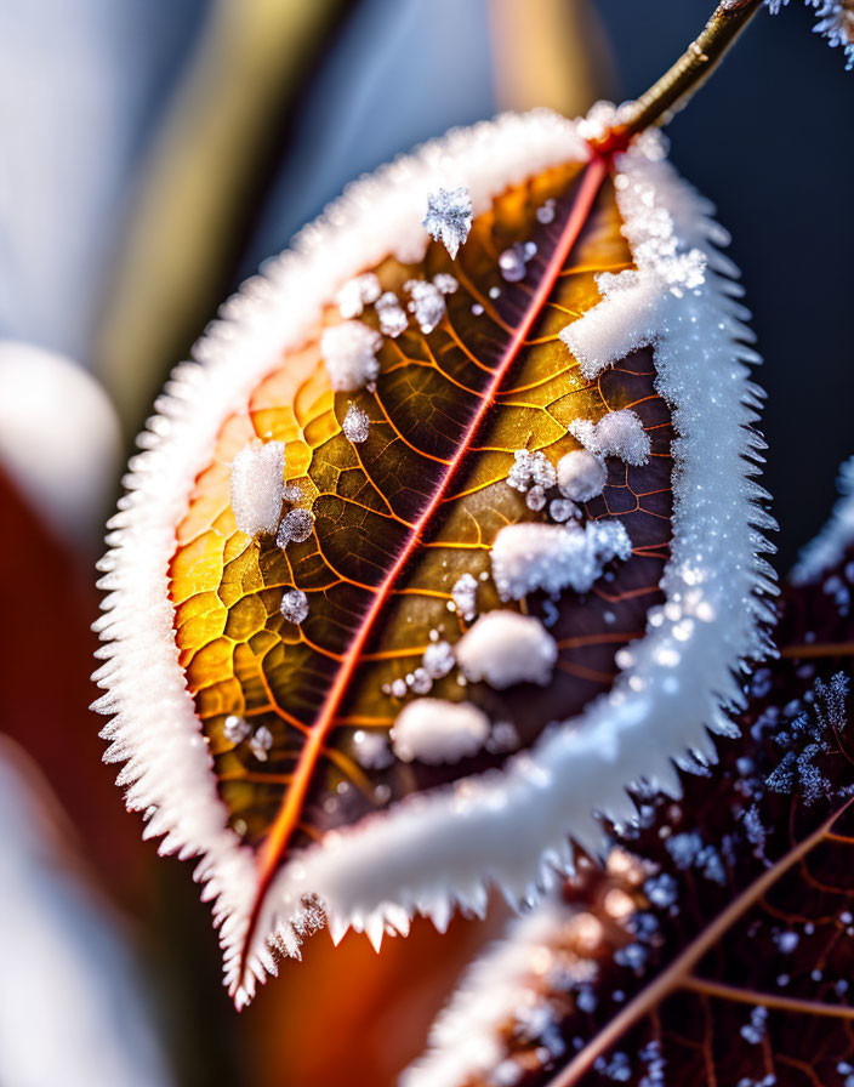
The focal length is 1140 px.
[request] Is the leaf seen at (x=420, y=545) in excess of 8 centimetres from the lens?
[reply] No
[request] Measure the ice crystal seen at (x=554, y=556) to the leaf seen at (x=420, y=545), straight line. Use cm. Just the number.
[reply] 0.7
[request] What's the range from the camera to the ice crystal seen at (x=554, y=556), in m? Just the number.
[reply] 0.056
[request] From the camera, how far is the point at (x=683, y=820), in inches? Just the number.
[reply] 2.8
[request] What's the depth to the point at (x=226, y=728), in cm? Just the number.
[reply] 5.7
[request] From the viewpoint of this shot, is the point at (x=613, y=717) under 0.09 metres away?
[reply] Yes
